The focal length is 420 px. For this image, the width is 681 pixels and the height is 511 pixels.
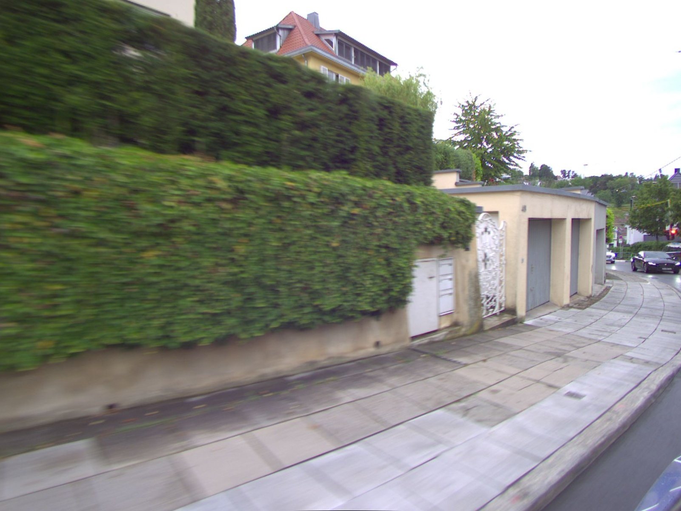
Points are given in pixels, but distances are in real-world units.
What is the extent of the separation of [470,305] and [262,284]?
3978mm

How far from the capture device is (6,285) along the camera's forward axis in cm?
286

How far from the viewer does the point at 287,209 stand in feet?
13.6

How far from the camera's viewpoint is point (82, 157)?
3.11m

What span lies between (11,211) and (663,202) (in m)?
52.3

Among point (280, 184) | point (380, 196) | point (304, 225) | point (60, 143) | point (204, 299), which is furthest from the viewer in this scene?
point (380, 196)

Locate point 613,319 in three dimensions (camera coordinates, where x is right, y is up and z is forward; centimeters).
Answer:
(575, -130, 881)

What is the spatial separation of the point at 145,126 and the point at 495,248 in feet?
20.1

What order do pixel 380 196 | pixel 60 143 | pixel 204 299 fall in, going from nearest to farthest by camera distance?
pixel 60 143
pixel 204 299
pixel 380 196

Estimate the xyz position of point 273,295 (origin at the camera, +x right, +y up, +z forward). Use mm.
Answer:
(-648, -377, 4135)

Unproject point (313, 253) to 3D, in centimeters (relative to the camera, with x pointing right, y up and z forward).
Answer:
(-28, 2, 436)

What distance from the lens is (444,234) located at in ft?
19.4

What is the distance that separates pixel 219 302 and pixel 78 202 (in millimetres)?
1286

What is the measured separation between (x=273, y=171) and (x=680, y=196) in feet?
149

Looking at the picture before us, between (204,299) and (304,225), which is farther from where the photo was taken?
(304,225)

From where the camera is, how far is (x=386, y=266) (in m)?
5.10

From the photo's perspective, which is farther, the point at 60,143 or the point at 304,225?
the point at 304,225

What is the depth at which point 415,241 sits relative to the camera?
5382 millimetres

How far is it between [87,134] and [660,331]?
951cm

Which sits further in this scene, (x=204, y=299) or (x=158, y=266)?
(x=204, y=299)

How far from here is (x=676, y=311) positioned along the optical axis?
10.3 meters

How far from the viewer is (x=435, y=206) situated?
5708mm

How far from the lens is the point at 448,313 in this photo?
6461mm
